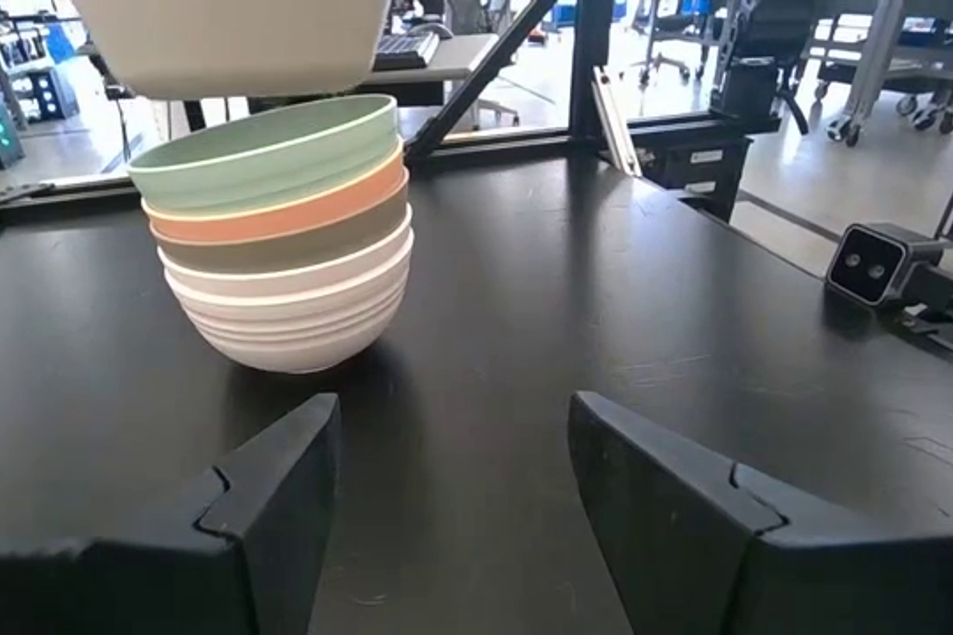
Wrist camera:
**Does the mint green bowl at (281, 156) lie on the left-hand or right-hand side of the gripper? Answer in a sentence.**
With the gripper as reference, the mint green bowl sits to the left.

**Find how much the mint green bowl is above or below the end effector axis, per the wrist camera. Answer in a sentence.**
Viewed through the wrist-mounted camera, the mint green bowl is displaced vertically from the gripper's boresight by 3.8 cm up.

**How far ahead of the fingertips, along the gripper's axis, is the mint green bowl? Answer in a sentence.**
Measured along the approach axis, the fingertips are short of the mint green bowl by 17.9 cm.

